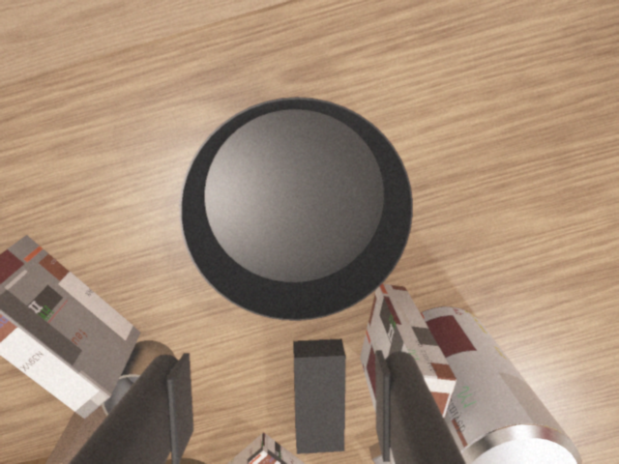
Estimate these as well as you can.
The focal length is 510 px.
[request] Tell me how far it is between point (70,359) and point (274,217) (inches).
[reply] 5.3
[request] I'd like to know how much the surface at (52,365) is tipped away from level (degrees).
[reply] 0
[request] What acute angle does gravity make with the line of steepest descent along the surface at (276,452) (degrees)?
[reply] 0
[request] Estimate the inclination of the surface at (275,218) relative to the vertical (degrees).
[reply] 90
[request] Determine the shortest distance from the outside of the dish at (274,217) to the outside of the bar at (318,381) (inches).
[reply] 1.4
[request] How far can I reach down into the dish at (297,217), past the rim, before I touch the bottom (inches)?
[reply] 1.3
